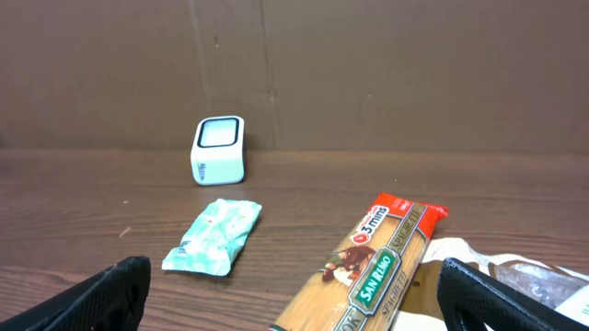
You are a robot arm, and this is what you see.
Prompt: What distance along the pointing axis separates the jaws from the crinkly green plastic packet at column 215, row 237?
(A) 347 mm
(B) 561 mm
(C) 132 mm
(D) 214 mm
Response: (D) 214 mm

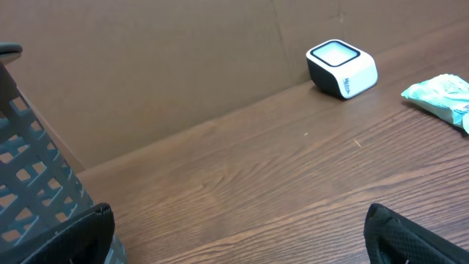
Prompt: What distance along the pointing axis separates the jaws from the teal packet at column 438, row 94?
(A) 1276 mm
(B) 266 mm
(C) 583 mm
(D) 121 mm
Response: (B) 266 mm

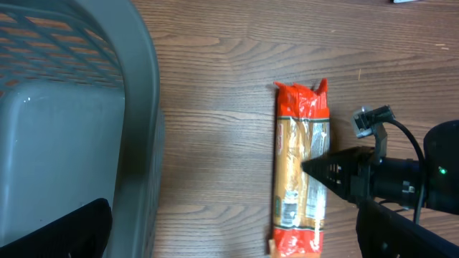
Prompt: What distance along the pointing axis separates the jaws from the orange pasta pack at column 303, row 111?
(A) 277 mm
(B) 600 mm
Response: (A) 277 mm

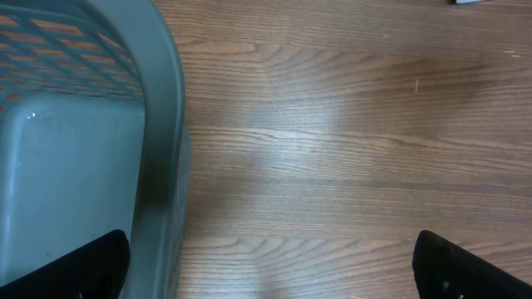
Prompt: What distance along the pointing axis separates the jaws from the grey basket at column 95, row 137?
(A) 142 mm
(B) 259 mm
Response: (B) 259 mm

